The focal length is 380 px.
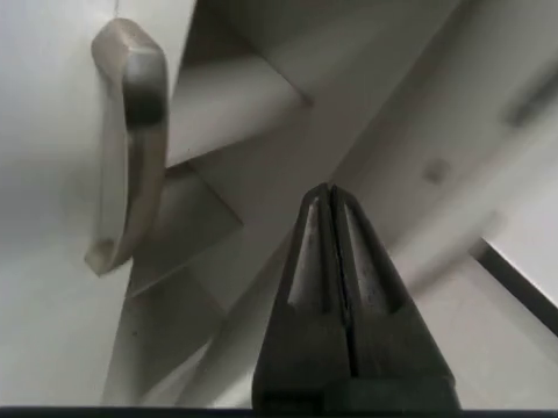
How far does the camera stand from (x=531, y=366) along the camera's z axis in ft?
3.44

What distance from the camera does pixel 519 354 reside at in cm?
107.4

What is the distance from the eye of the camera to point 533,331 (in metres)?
1.09

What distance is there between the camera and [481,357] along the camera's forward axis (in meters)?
1.08

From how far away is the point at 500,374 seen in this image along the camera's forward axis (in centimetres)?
105.7

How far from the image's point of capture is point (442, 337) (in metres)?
1.09

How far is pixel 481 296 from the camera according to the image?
1.17 metres

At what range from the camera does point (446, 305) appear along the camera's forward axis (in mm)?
1159

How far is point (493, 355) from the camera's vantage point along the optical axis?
109.3cm
